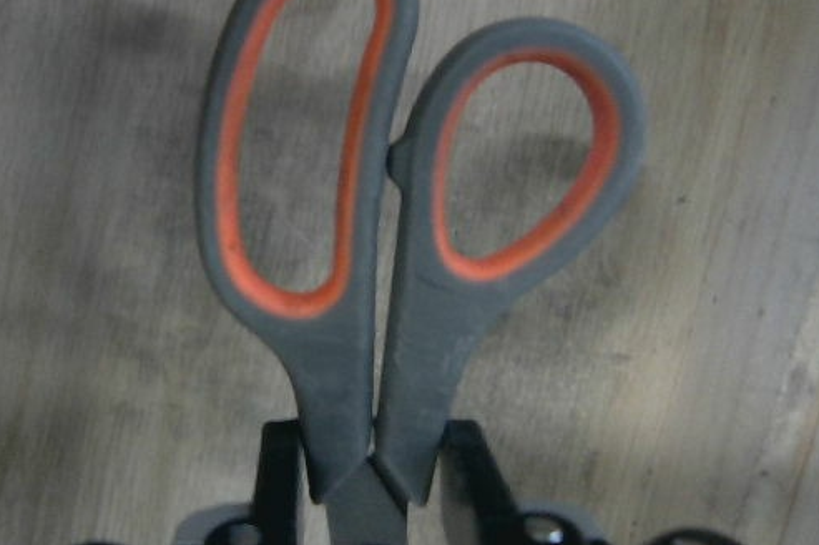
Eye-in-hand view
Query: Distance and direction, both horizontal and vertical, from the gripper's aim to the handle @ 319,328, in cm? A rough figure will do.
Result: 1 to the left, then 4 up
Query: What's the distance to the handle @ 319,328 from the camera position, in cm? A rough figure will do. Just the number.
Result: 13
